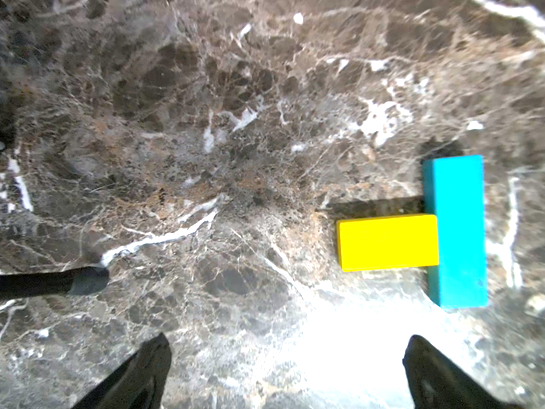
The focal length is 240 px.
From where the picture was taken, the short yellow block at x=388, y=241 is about 15.4 centimeters away.
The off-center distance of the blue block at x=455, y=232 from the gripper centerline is 10.8 centimeters right.
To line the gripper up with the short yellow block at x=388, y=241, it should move 6.8 centimeters right and 0.1 centimeters up.
